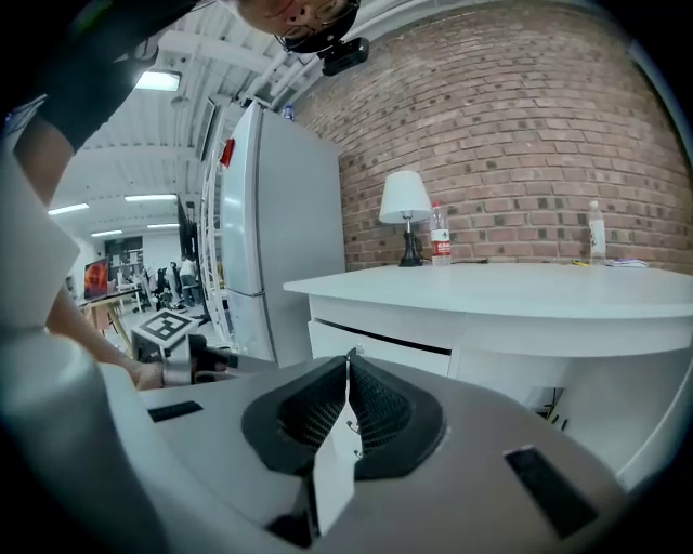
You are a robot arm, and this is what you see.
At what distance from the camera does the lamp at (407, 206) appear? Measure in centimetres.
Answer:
51.7
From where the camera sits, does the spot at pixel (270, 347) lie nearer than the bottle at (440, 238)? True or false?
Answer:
False.
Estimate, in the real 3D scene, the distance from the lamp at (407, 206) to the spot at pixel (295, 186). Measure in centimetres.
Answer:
48.6
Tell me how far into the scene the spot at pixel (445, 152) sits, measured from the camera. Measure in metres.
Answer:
0.568
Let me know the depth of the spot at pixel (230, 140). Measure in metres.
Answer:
0.565
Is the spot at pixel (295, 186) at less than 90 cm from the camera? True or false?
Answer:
True.
